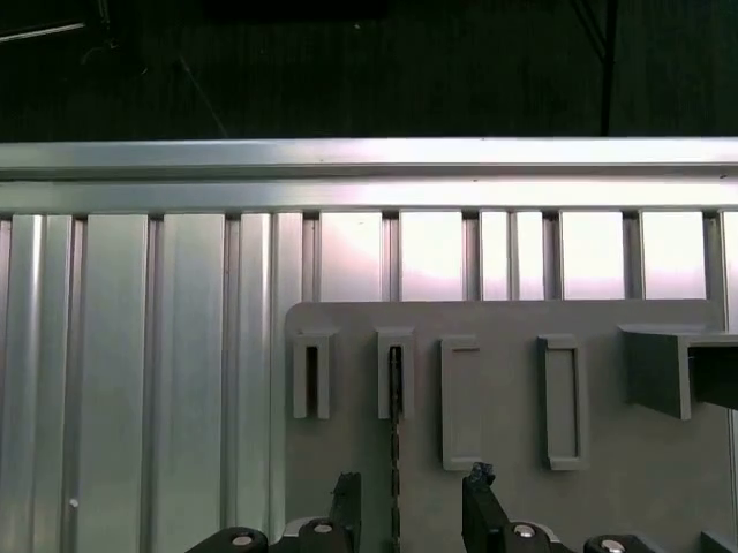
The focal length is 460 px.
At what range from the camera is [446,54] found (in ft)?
3.38

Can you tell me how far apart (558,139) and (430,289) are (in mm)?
99

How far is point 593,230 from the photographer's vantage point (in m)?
0.23

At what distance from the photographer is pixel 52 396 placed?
0.22 meters

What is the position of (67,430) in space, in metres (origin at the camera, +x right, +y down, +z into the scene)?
(-0.149, 0.074, 0.223)

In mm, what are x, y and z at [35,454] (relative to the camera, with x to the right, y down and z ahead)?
(-165, 85, 222)

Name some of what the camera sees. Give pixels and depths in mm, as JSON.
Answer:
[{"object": "adjacent recesses", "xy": [460, 404], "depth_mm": 207}]

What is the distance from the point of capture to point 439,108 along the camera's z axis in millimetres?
1020

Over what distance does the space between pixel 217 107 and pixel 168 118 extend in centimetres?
11.3

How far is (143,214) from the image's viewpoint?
0.23 meters

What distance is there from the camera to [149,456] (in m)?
0.22

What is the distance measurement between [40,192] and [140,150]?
0.179ft

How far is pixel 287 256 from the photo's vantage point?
0.743ft

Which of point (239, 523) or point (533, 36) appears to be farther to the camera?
point (533, 36)

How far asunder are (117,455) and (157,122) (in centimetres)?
98.8

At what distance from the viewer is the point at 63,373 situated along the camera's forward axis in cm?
22.3

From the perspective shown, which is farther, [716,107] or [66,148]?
[716,107]
